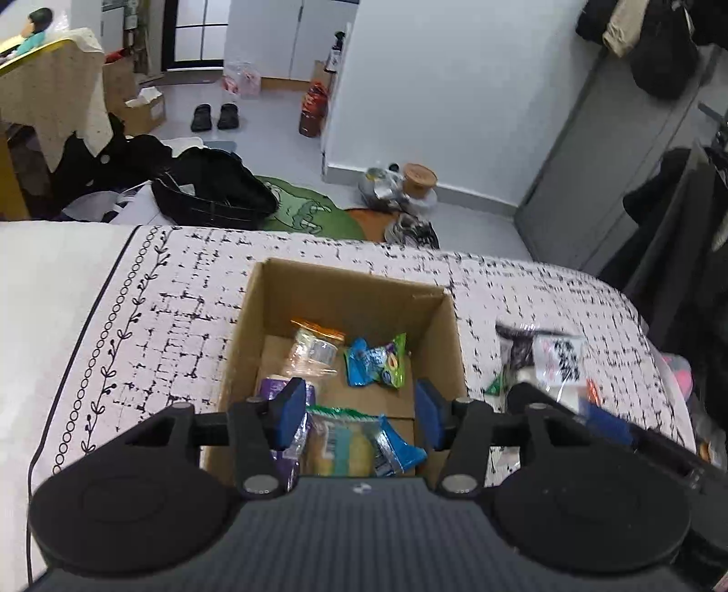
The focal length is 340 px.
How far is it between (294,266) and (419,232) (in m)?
0.83

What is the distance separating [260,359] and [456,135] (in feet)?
4.09

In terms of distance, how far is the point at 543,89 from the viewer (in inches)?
38.67

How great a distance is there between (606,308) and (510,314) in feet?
0.68

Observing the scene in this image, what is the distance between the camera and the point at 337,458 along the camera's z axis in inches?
8.10

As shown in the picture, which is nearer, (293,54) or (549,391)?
(549,391)

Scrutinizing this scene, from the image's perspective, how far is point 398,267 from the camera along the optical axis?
402 millimetres

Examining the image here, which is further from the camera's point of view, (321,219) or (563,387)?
(321,219)

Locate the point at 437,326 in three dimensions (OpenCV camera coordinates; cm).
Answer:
(6.3, 1.8, 27.2)

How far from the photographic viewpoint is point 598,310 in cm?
42.7

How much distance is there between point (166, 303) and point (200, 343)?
6.4 cm

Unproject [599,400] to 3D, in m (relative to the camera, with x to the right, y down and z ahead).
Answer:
(0.295, 0.118, 0.327)

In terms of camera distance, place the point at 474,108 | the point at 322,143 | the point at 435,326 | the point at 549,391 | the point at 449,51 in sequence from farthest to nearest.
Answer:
the point at 322,143 > the point at 474,108 > the point at 449,51 > the point at 435,326 > the point at 549,391

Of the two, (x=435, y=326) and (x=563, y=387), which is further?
(x=435, y=326)

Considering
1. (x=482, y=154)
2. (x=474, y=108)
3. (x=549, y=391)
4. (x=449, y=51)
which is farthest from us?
(x=482, y=154)

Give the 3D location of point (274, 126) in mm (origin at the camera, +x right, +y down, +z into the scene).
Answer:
(-445, -921, 1543)

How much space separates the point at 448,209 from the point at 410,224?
416mm

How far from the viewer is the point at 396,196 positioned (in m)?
1.20

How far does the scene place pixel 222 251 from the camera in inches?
14.11

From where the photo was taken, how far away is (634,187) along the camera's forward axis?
785 mm

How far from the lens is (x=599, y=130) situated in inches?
35.82

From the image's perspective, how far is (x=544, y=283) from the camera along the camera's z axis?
17.17 inches

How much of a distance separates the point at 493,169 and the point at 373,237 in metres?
0.67
